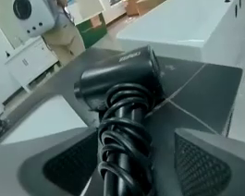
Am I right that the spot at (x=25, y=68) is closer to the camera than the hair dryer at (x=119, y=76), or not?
No

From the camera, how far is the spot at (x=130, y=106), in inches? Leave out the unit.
5.3

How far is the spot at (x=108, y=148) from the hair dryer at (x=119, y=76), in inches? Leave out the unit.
2.6

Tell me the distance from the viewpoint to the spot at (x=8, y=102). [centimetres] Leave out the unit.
283.5

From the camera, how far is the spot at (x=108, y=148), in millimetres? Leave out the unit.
116

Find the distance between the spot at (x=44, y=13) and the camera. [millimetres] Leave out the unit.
897

